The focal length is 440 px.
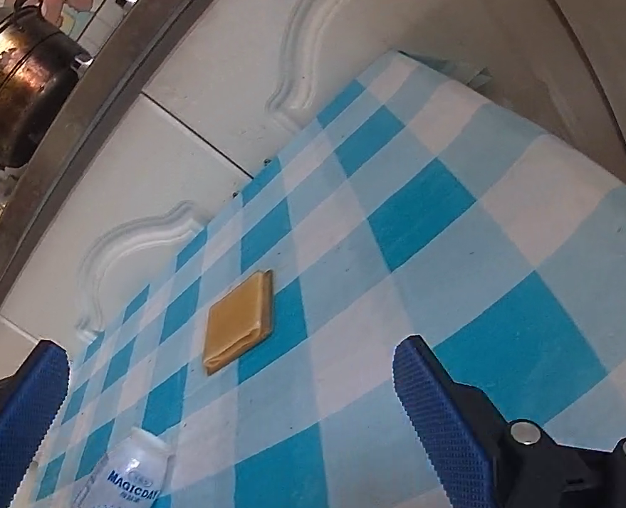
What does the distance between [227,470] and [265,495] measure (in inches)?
1.46

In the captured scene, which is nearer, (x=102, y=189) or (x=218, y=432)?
(x=218, y=432)

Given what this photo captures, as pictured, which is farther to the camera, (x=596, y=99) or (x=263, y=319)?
(x=596, y=99)

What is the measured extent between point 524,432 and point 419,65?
1.052 ft

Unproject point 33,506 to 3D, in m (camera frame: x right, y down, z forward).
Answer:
(-0.295, 0.296, 0.360)

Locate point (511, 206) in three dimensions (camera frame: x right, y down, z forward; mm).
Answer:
(91, -20, 183)

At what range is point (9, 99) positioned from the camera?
516 mm

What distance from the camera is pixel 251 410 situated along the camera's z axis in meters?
0.233

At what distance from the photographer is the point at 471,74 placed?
44.4 cm

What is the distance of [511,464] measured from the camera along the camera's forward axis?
0.241 ft

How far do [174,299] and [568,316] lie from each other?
37.5 cm

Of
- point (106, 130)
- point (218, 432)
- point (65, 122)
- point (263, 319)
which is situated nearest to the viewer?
point (218, 432)

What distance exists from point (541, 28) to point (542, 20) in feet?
0.035

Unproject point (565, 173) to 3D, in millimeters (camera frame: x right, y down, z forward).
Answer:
(112, -32, 168)

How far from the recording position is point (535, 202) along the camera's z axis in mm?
173

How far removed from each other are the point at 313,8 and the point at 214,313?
30.7cm

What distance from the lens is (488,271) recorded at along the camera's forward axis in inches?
6.87

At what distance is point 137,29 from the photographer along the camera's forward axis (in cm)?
35.0

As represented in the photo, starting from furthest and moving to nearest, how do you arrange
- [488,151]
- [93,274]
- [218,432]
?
1. [93,274]
2. [218,432]
3. [488,151]

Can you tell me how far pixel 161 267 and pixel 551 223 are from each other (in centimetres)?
46.4

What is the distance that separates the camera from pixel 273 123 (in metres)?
0.450

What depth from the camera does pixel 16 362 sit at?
58.8 centimetres

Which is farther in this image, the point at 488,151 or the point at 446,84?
the point at 446,84
